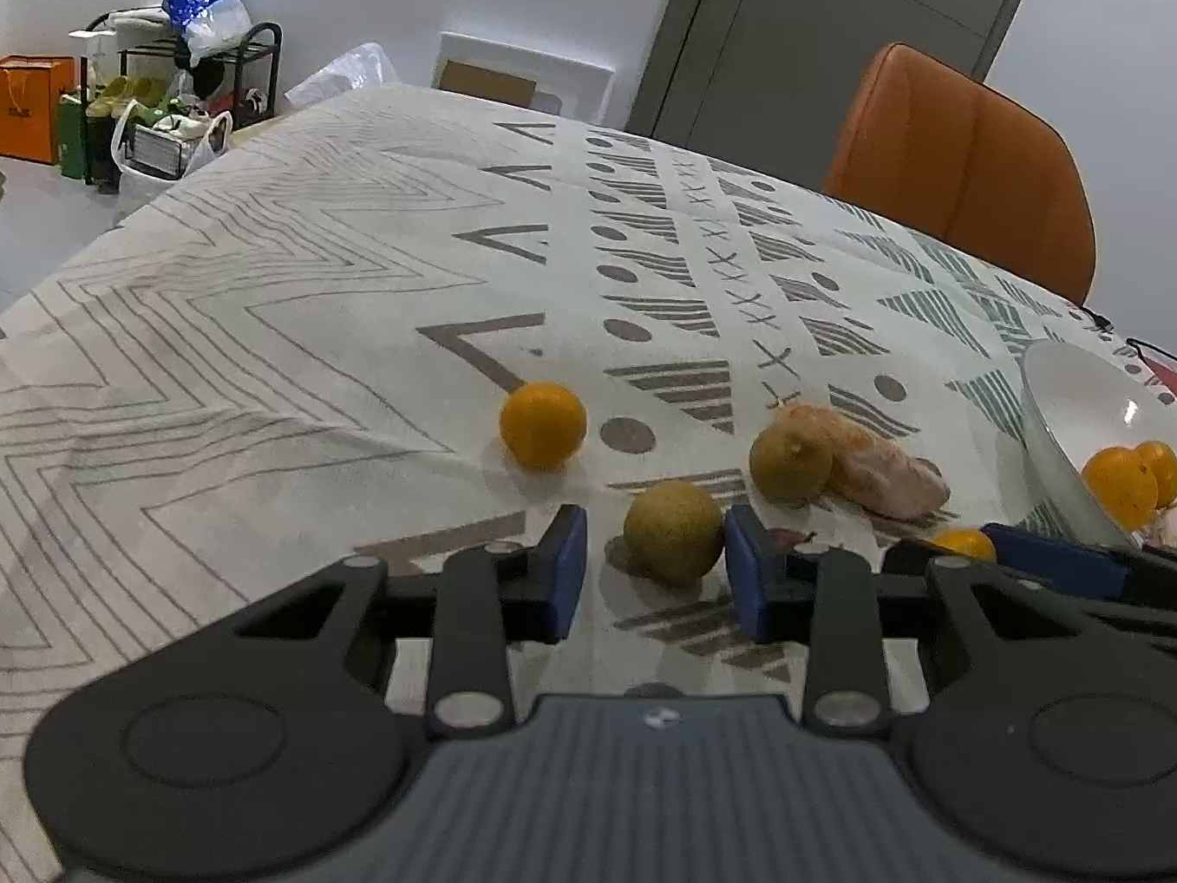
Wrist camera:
Which direction would be a mistaken instruction for sliding from the peeled pomelo segment over to the small orange @ (542, 424) in this image, left or right?
right
A curtain drawn sideways across the camera's view hides the small orange @ (542, 424) sooner than the yellow-green citrus. Was it drawn from the right or left?
left
Tapping the peeled pomelo segment on its left edge sends it which way, away from the centre or toward the centre of the image?
away from the centre
If the image were rotated by four quarter turns, would the yellow-green citrus sit on the right or left?
right
